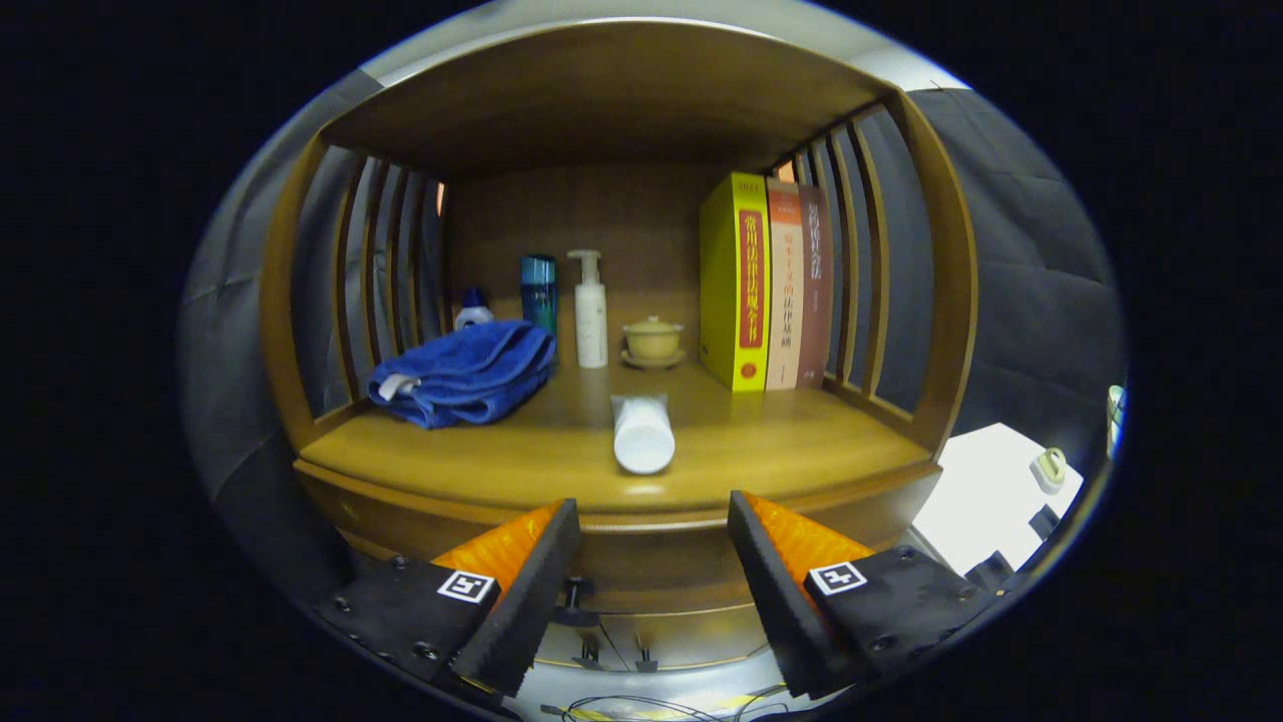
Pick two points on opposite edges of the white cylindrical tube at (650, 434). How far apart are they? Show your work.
True size ≈ 3.5 cm
Endpoints: (613, 436), (672, 433)
Size in the image = sqrt((672 - 613)^2 + (436 - 433)^2) = 59 px
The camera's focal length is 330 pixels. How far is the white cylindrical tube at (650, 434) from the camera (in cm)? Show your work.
Depth = focal length * true size / size in the image = 330 * 3.5 / 59 = 19.6 cm
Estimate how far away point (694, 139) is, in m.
0.329
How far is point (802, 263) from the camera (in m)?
0.311
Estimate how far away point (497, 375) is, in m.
0.278
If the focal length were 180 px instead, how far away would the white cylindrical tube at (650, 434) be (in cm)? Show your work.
Depth = focal length * true size / size in the image = 180 * 3.5 / 59 = 10.7 cm
